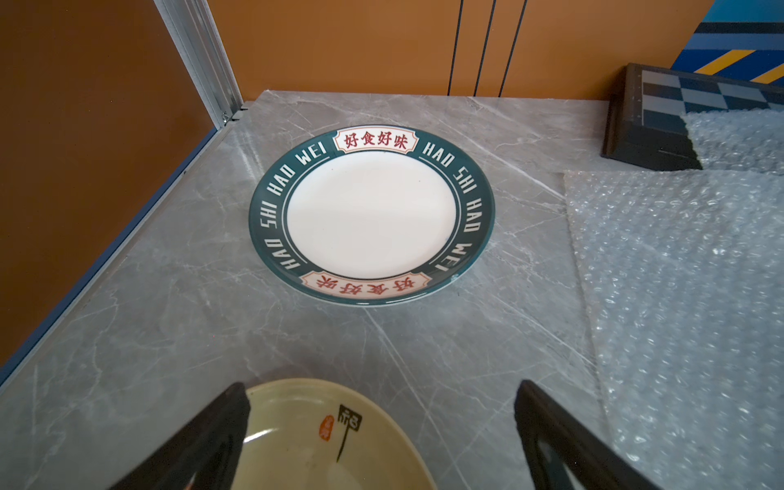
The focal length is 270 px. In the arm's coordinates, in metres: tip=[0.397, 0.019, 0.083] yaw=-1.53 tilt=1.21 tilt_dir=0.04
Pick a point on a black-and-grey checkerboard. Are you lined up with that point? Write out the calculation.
Black-and-grey checkerboard: pixel (653, 123)
Going straight down, the gripper lands at: (384, 427)
Gap right in the image ~ 0.261 m
Gap up in the image ~ 0.227 m
Image right, in the arm's axes = (cos(yaw), sin(yaw)) = (cos(-1.53), sin(-1.53)) = (0.041, -0.999)
Image up, in the arm's axes = (-sin(yaw), cos(yaw)) = (0.999, 0.041)
Move = gap right * image right + gap up * image up = 0.261 * (0.041, -0.999) + 0.227 * (0.999, 0.041) = (0.237, -0.251) m
Target = tip + move = (0.397, 0.019) + (0.237, -0.251) = (0.634, -0.232) m
Length of the move = sqrt(0.237**2 + (-0.251)**2) = 0.345 m
Lined up (within 0.02 m)? 0.345 >= 0.02, so no
